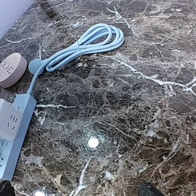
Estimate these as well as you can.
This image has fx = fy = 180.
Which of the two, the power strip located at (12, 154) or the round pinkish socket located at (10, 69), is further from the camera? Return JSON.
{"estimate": "round pinkish socket"}
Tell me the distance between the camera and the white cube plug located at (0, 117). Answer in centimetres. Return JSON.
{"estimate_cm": 25.2}
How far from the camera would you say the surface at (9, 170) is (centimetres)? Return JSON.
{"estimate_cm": 26.7}
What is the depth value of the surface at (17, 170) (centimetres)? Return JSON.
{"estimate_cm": 27.9}
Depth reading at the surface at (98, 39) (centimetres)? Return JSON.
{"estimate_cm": 38.1}
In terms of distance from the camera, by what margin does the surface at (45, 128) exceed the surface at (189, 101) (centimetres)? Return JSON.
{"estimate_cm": 6.9}
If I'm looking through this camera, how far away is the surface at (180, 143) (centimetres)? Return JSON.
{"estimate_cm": 21.4}
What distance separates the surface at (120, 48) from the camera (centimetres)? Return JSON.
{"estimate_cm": 34.3}
